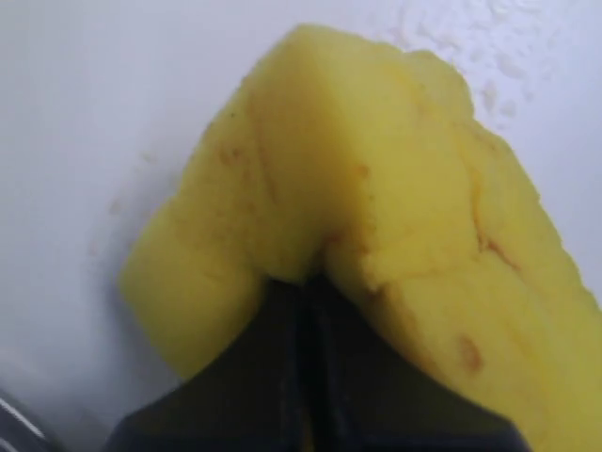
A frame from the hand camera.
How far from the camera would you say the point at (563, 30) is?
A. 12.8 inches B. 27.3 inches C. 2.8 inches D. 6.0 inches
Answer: D. 6.0 inches
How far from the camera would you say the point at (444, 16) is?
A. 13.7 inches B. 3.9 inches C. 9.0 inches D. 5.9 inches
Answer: D. 5.9 inches
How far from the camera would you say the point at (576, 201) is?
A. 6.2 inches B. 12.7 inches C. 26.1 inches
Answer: A. 6.2 inches
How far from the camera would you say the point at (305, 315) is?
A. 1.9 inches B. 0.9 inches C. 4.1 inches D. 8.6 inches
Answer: C. 4.1 inches
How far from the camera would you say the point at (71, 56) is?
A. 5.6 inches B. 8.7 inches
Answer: A. 5.6 inches
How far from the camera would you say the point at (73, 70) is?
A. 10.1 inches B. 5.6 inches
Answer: B. 5.6 inches
